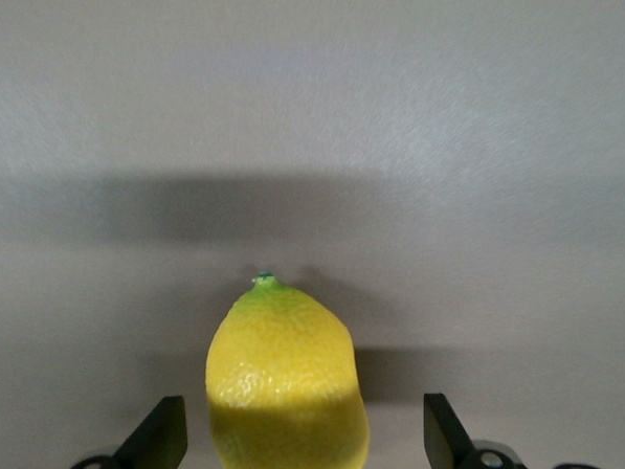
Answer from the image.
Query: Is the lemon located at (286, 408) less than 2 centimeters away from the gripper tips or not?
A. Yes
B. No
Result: B
